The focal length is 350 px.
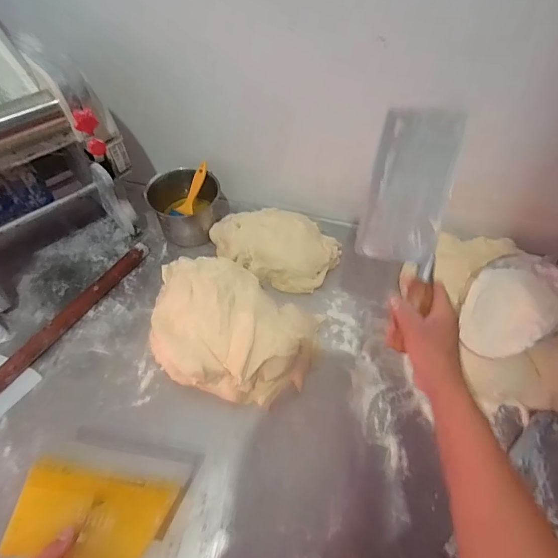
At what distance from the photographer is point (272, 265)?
0.72 metres

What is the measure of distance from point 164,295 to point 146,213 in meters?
0.30

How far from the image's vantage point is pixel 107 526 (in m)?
0.42

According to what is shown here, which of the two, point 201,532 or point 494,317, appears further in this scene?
point 494,317

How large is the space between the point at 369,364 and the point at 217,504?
333 millimetres

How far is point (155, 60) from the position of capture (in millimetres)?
806

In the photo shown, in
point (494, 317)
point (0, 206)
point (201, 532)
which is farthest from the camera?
point (0, 206)

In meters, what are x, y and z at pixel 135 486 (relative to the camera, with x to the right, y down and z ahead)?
(-0.185, 0.269, 0.457)

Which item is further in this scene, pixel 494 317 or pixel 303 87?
pixel 303 87

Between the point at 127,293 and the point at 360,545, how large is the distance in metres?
0.60

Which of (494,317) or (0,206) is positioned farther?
(0,206)

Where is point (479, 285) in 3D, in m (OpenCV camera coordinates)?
(0.354, 0.011, 0.603)

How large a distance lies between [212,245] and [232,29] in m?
0.54

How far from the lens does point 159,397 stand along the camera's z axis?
60.8cm

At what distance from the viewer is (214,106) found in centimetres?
91.5

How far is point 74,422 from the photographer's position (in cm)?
57.9

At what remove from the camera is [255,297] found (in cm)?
60.2

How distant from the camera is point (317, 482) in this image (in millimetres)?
534

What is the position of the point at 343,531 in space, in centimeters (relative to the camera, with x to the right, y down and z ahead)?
(9.3, 35.9, 49.7)

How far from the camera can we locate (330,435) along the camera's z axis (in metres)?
0.57

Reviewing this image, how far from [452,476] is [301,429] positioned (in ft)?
0.95

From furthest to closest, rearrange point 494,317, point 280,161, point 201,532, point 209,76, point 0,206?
1. point 280,161
2. point 209,76
3. point 0,206
4. point 494,317
5. point 201,532

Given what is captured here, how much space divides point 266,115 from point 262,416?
778mm
